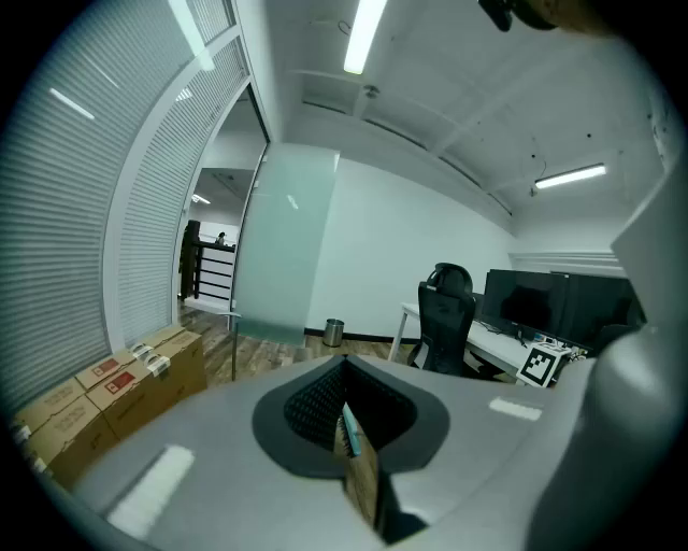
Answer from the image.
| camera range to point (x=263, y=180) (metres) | 1.6 |
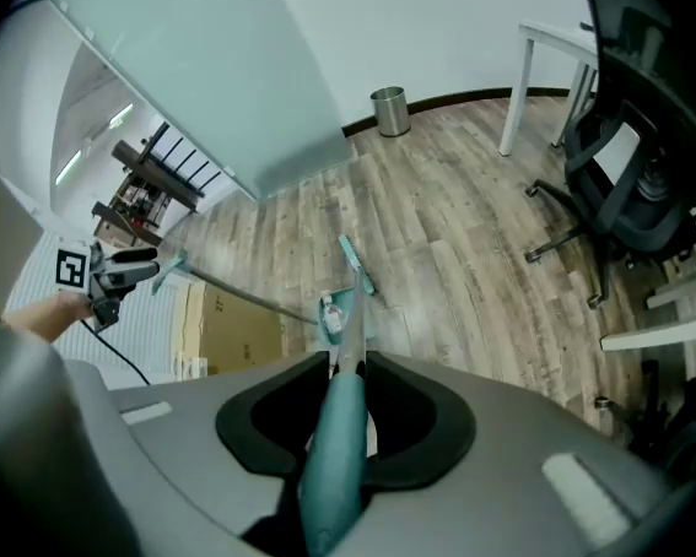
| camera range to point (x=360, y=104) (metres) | 1.0 |
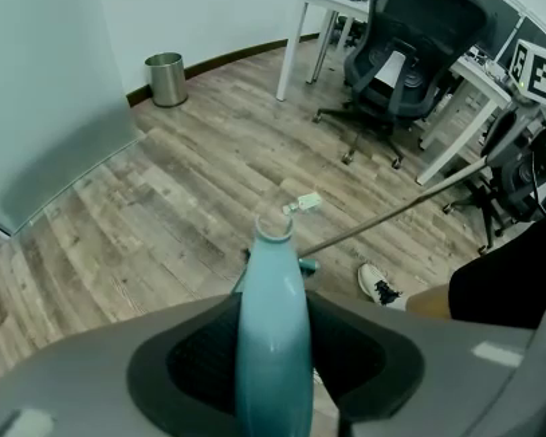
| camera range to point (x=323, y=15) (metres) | 1.9 |
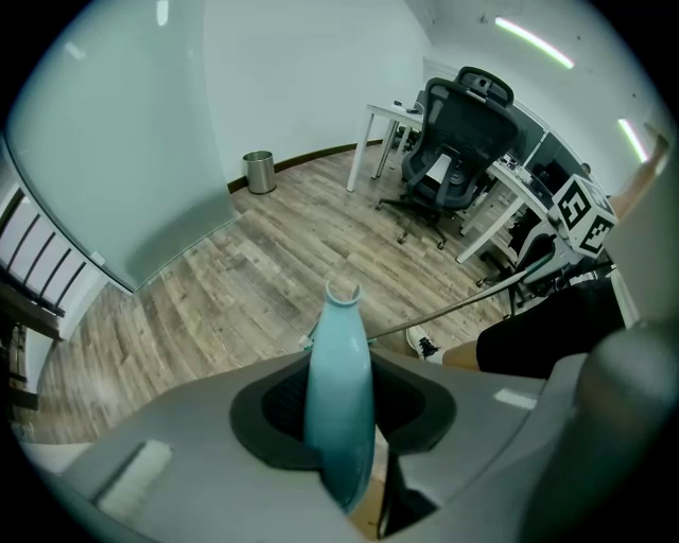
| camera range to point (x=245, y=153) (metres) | 1.0 |
